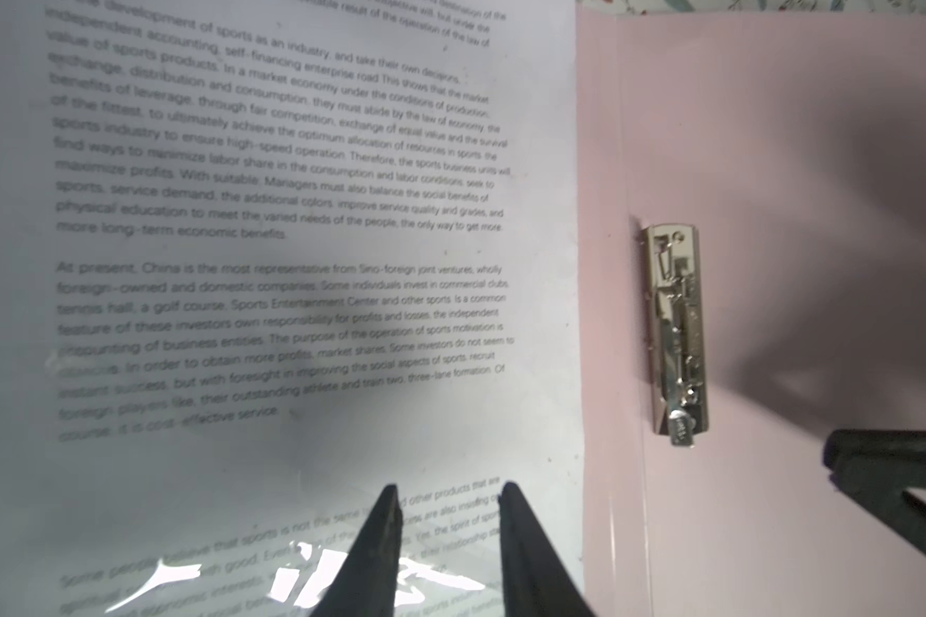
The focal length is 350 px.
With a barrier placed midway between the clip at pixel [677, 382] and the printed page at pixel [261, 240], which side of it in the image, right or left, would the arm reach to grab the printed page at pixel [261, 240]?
left
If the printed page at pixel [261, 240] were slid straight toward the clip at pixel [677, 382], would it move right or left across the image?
right
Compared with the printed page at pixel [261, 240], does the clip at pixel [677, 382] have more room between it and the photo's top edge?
yes
